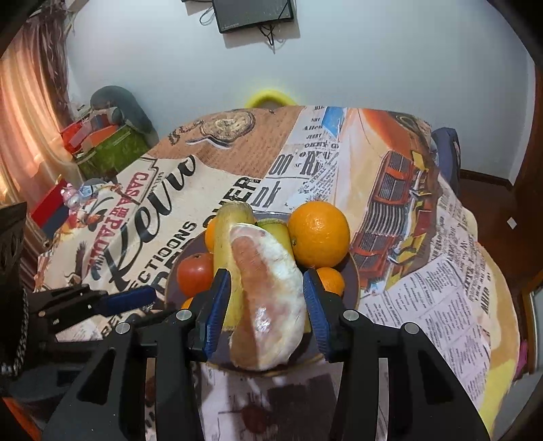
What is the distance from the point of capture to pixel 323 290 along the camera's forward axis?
9.6 centimetres

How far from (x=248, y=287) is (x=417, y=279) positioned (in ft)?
0.57

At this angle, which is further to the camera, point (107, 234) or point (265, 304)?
point (107, 234)

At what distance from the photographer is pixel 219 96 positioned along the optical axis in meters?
1.10

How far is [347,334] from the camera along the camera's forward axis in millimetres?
69

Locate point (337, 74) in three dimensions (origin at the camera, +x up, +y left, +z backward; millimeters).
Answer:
(816, -391, -875)

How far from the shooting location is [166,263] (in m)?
0.24

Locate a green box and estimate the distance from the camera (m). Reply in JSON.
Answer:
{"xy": [111, 149], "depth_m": 1.083}

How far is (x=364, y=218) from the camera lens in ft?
0.80

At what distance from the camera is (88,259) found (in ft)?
0.85

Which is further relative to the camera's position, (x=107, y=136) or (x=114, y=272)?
(x=107, y=136)

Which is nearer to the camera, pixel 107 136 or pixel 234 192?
pixel 234 192

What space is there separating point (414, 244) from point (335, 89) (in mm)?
1092

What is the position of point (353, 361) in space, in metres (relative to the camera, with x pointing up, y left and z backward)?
(-0.044, -0.028, -0.053)

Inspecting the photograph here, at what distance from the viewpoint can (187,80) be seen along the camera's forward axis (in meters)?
1.03

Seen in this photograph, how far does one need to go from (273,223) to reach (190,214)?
0.17 metres

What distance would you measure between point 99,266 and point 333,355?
1.071 feet

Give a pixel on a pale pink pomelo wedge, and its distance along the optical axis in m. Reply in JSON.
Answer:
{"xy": [268, 299], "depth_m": 0.131}

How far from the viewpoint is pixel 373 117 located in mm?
360
